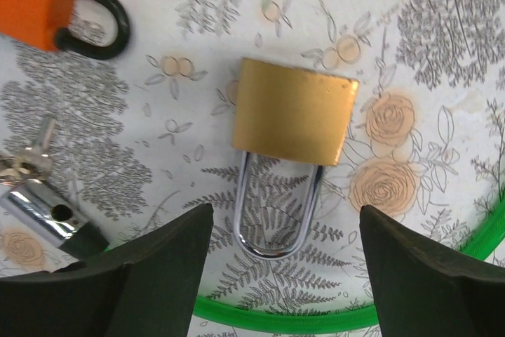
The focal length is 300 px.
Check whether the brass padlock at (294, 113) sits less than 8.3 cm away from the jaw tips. Yes
